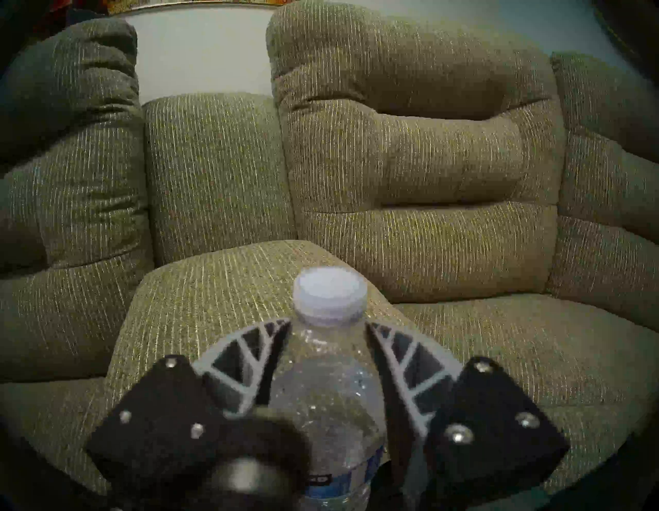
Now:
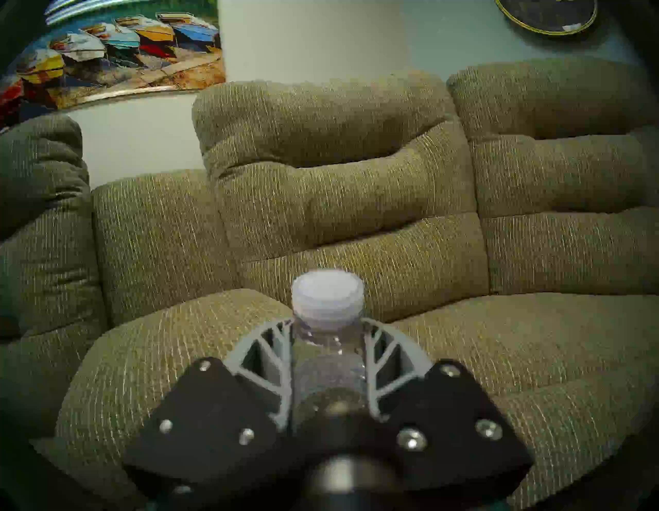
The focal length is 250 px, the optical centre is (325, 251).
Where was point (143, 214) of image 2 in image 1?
[202, 139]
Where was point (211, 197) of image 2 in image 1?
[278, 131]
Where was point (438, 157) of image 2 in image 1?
[537, 137]
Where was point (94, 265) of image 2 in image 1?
[143, 189]
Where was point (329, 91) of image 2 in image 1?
[433, 32]
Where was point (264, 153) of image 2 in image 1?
[349, 89]
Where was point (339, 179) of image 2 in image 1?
[429, 136]
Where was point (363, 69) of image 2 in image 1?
[450, 15]
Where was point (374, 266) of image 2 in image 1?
[445, 241]
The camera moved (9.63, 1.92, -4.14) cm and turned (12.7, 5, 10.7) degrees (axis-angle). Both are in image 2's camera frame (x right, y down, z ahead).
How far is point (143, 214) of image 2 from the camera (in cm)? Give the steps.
Match in image 1: (202, 139)
Lens distortion: too large to triangulate
Estimated depth ≈ 53.0 cm
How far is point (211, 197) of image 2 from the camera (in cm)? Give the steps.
Match in image 1: (278, 131)
Lens distortion: small
With the camera's turn undone = (278, 131) rotated by (-12.7, -5, -10.7) degrees = (244, 203)
Shift in x = 244 - 211 = 33 px
Pixels from centre = 244 - 325 = -81 px
Depth = (focal length × move right - pixels from centre × move ahead) / shift = (250 × 9.63 - (-81) × (-4.14)) / 33 = (2407.5 - 335.34) / 33 = 2072.16 / 33 = 62.8 cm
